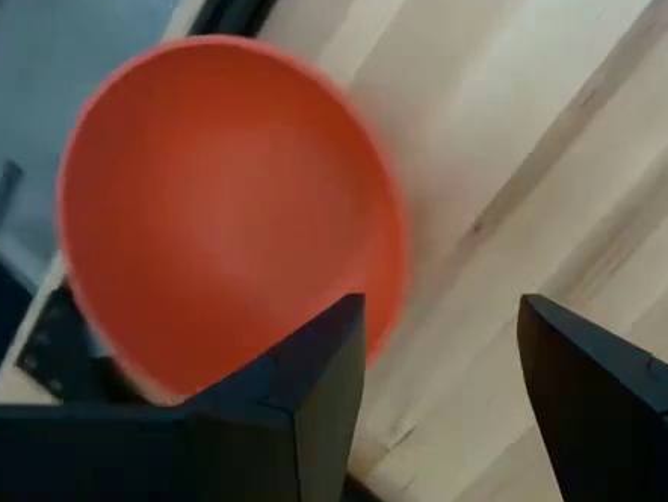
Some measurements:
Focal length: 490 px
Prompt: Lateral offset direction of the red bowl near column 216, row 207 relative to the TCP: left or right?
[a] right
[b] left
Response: [b] left

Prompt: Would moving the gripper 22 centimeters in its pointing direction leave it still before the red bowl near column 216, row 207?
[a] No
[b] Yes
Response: [a] No

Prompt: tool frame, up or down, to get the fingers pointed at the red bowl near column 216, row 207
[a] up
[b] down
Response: [b] down

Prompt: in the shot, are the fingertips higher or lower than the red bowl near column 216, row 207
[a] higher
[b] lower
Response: [b] lower

